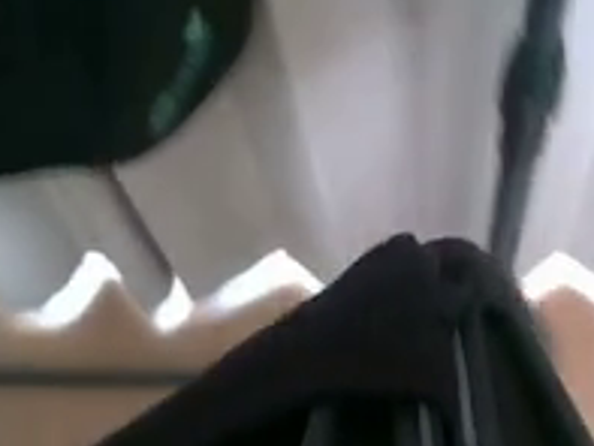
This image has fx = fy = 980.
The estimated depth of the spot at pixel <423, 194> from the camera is 45.5in.
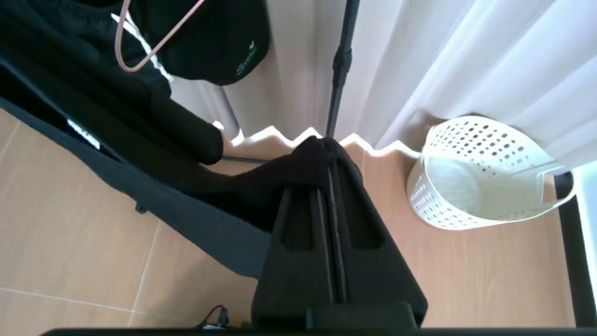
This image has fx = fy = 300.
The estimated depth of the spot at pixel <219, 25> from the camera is 24.9in.
